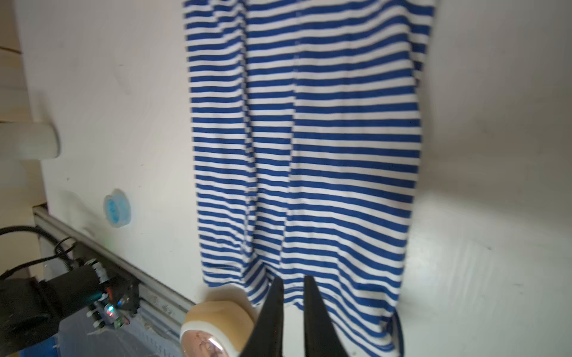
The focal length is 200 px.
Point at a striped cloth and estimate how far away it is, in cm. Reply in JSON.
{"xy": [304, 72], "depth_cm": 15.8}
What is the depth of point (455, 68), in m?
0.124
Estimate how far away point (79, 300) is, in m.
0.325
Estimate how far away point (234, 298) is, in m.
0.240
